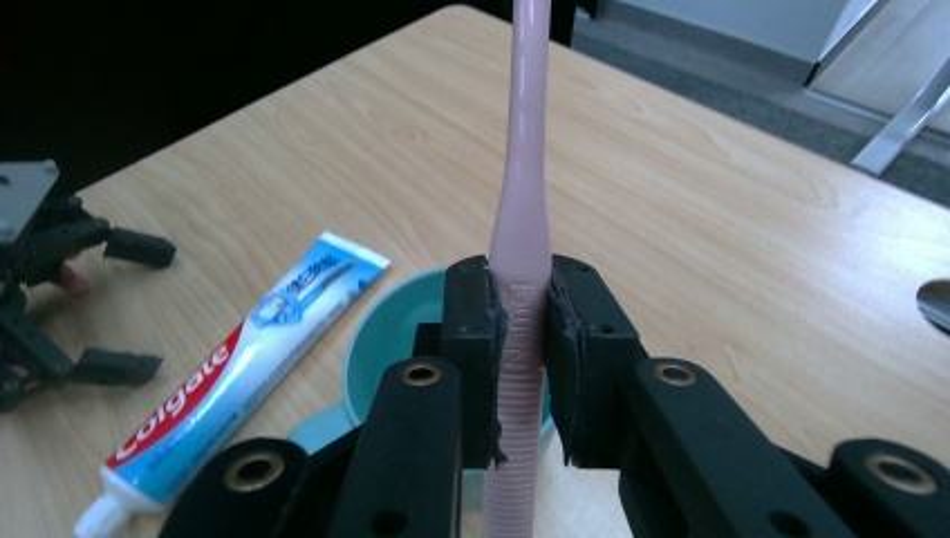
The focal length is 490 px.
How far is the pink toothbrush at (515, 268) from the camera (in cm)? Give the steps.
True size ≈ 1.2 cm
Edges: (487, 268), (550, 269)
Size in pixels = sqrt((550 - 487)^2 + (269 - 268)^2) = 63 px
Distance from the camera = focal length * true size / size in pixels = 490 * 1.2 / 63 = 9.3 cm
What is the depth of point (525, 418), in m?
0.10
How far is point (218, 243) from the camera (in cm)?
37.2
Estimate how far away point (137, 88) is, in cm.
59.4
